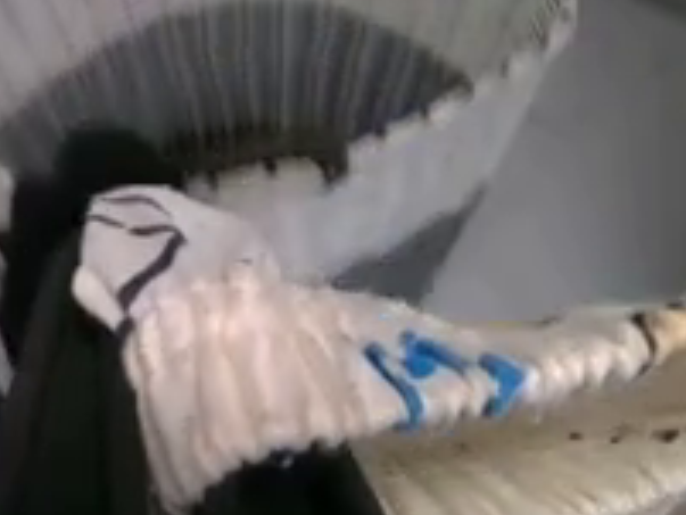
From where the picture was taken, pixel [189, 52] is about 1.05 meters away.
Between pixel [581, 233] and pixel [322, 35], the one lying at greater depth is pixel [581, 233].
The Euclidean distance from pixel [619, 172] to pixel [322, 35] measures 0.46 meters.
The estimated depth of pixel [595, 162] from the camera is 1.37 meters.
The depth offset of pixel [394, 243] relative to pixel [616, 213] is -0.44 meters.
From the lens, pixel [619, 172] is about 1.36 meters away.
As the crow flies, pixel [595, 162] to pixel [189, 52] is 0.53 meters.
